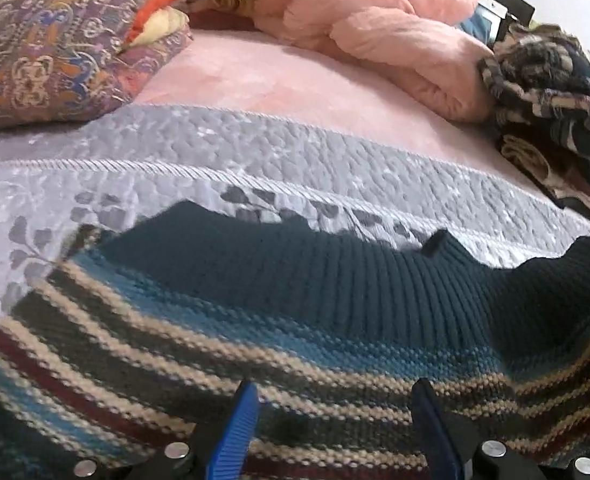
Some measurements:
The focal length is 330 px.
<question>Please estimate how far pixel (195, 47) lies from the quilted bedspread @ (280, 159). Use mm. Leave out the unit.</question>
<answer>494</answer>
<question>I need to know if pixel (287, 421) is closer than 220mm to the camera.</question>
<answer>yes</answer>
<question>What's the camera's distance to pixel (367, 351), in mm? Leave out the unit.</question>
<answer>163</answer>
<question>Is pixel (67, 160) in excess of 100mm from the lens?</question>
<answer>yes</answer>
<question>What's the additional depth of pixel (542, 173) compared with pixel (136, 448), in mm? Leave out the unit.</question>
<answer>391</answer>
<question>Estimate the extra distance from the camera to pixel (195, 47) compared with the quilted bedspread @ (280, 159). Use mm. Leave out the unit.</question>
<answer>286</answer>
